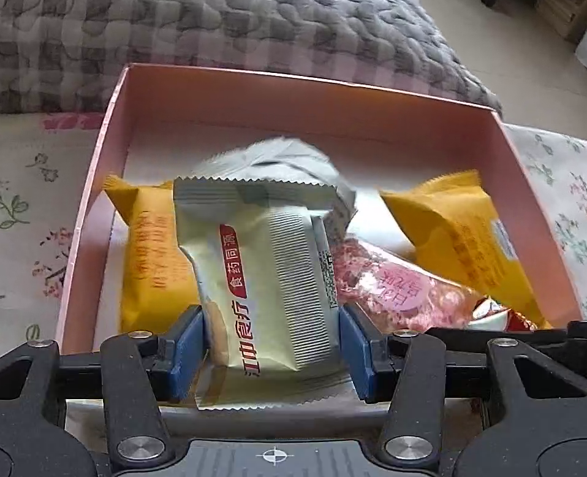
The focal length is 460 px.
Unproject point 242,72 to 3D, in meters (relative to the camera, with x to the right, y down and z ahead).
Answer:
(-0.030, -0.099, 0.259)

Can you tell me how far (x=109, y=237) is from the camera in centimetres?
22.7

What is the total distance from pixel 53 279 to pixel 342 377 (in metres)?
0.155

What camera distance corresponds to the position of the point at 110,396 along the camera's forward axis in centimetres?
7.5

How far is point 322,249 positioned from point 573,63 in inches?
66.72

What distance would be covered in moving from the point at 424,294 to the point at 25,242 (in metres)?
0.205

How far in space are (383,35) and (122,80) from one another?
185 mm

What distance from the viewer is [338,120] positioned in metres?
0.294

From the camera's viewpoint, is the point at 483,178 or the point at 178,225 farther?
the point at 483,178

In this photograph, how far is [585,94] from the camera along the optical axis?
1242mm

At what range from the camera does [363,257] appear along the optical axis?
21.2 cm

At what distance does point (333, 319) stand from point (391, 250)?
12.8cm

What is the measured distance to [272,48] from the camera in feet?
0.922

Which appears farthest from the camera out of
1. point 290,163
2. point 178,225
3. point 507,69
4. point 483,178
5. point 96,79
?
point 507,69

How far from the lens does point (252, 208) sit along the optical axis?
15.6 centimetres

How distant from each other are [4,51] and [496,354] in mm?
307

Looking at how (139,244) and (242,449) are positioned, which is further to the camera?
(139,244)

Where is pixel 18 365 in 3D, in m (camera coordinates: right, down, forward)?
(-0.058, 0.028, 0.082)

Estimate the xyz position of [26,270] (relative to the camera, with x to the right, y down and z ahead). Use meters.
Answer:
(-0.138, 0.019, 0.208)

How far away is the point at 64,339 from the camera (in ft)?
0.504

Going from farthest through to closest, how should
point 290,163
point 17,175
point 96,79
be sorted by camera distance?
point 96,79, point 17,175, point 290,163

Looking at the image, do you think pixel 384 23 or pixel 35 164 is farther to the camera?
pixel 384 23

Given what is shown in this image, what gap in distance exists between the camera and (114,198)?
20.5 centimetres
